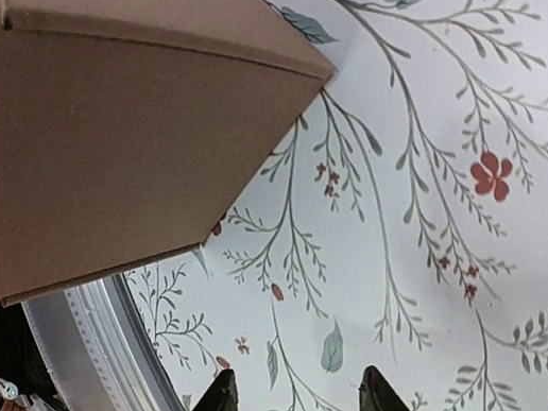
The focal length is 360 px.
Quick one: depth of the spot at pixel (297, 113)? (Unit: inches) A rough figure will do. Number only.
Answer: 5
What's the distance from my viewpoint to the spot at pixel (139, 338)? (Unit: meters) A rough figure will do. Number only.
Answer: 0.28
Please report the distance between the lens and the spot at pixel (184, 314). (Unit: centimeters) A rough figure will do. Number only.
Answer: 21
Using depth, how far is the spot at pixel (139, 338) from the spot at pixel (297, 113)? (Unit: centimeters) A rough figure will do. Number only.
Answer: 24
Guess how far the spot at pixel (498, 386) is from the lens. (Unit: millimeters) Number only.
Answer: 100
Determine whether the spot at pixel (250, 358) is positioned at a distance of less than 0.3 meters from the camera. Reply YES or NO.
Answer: YES
